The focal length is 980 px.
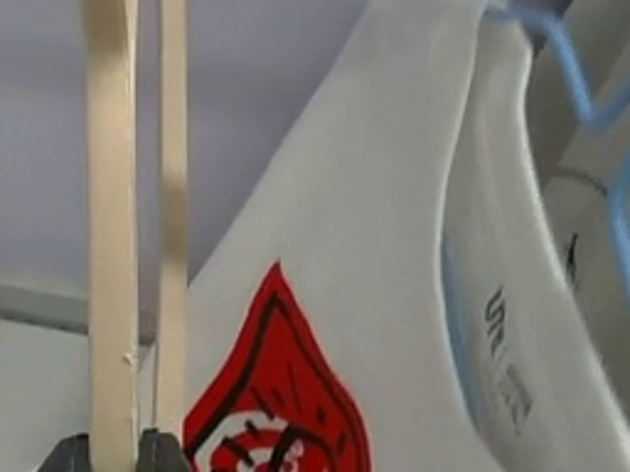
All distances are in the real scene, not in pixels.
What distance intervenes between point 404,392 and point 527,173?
0.301 feet

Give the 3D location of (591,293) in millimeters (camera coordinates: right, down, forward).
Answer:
(73, 16, 277)

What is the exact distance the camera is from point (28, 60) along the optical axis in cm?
54.5

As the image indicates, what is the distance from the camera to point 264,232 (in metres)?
0.455

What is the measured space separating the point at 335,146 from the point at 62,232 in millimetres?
298

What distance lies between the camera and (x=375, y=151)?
1.236 feet

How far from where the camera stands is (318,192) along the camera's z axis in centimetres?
42.4

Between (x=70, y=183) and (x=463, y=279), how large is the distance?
1.197ft

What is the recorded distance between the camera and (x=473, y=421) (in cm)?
29.1

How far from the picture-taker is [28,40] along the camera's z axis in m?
0.535

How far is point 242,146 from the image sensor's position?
22.56 inches

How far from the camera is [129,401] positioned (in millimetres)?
136

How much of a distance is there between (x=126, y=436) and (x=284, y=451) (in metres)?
0.352

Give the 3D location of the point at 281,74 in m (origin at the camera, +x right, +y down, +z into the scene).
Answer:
(-0.019, -0.085, 0.533)

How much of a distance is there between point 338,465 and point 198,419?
11.0 cm

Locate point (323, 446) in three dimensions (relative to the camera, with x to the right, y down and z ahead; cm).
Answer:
(0.4, 9.5, 44.0)

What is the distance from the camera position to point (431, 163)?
33.3cm
